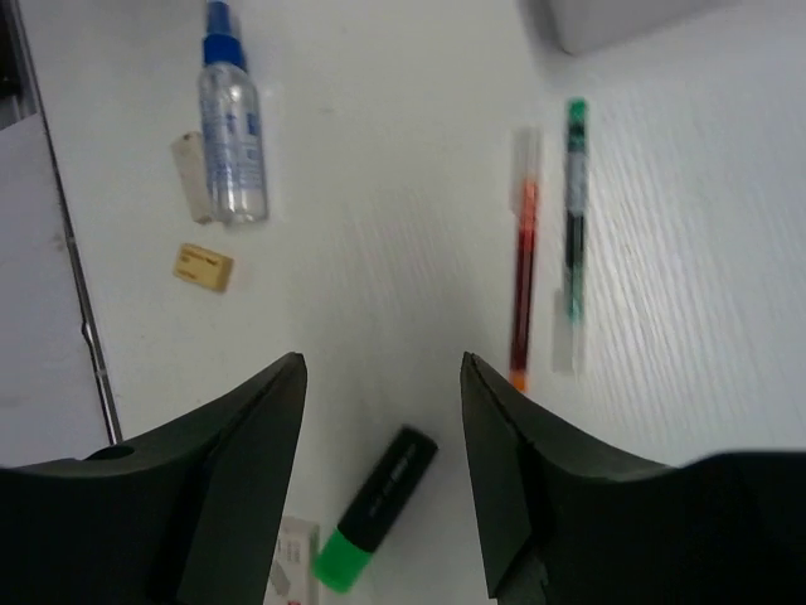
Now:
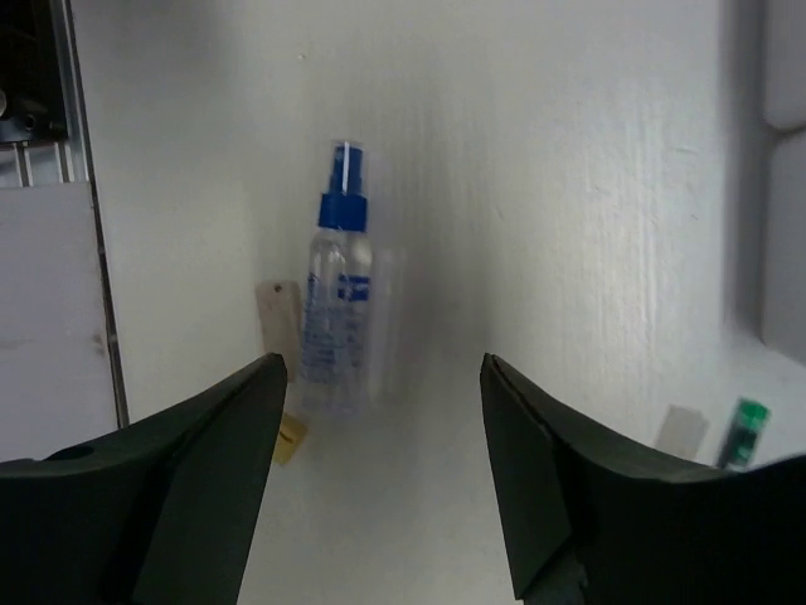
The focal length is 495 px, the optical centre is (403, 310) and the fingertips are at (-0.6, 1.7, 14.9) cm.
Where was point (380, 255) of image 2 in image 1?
[261, 91]
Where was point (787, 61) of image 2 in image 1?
out of view
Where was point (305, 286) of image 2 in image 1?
[201, 121]
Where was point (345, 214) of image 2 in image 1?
[222, 51]
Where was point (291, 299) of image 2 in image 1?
[198, 143]
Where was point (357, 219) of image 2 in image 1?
[232, 56]
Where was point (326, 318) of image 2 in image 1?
[224, 141]
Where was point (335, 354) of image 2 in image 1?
[238, 172]
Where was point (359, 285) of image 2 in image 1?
[245, 111]
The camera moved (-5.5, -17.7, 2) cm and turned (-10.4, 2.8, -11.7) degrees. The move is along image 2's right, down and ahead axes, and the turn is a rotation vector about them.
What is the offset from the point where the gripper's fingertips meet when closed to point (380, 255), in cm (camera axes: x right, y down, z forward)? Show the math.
Same point in image 1: (261, 91)
Lens distortion: small
With the camera's turn undone = (261, 91) rotated by (10.4, -2.8, 11.7) degrees = (281, -62)
Disparity in y = -62 − 255 = -317 px
Pixels from centre = -62 − 310 = -372 px
Depth = (focal length × move down − pixels from centre × move ahead) ÷ disparity = (495 × (-17.7) − (-372) × 2) ÷ (-317) = (-8761.5 − (-744)) ÷ (-317) = -8017.5 ÷ (-317) = 25.3 cm
Right of the camera = (x − centre x) × depth ÷ focal length = (380 − 403) × 25.3 ÷ 495 = -1.2 cm
Down from the camera = (y − centre y) × depth ÷ focal length = (255 − 310) × 25.3 ÷ 495 = -2.8 cm
Offset = (right, down, depth) − fingertips = (-1.2, -2.8, 25.3) − (-0.6, 1.7, 14.9) = (-0.6, -4.5, 10.4) cm
Is that point where the fingertips would close? no
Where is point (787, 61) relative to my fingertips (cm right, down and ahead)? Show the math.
Same point in image 1: out of view, so can't triangulate
Depth ≈ 18.3 cm
Right of the camera ≈ 14.4 cm
Down from the camera ≈ -9.3 cm
Offset = (right, down, depth) − fingertips = (14.4, -9.3, 18.3) − (-0.6, 1.7, 14.9) = (15.0, -11.0, 3.4) cm
Is that point where the fingertips would close? no
